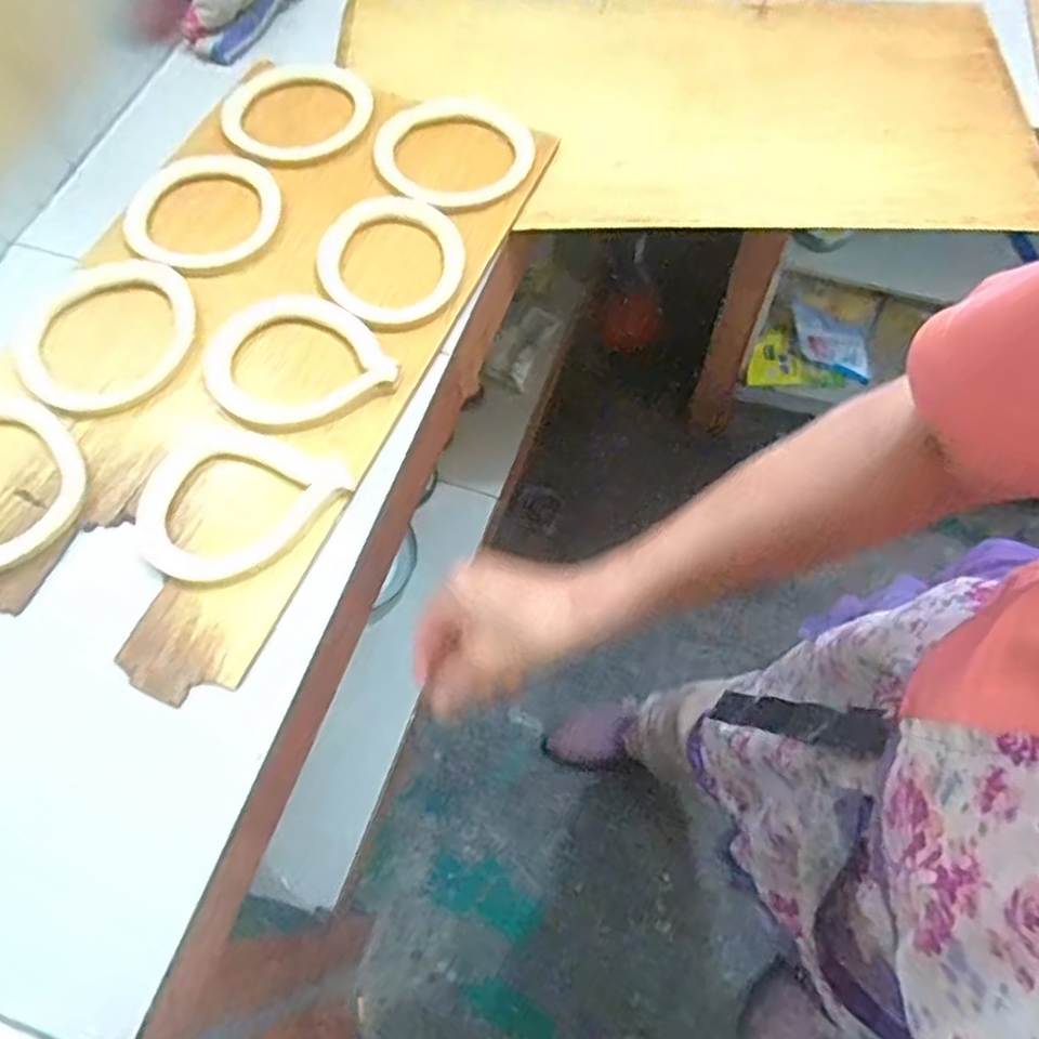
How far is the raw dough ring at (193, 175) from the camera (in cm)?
82.5
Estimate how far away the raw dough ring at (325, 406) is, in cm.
72.4
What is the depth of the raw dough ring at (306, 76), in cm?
88.6
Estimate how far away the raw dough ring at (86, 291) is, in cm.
74.6
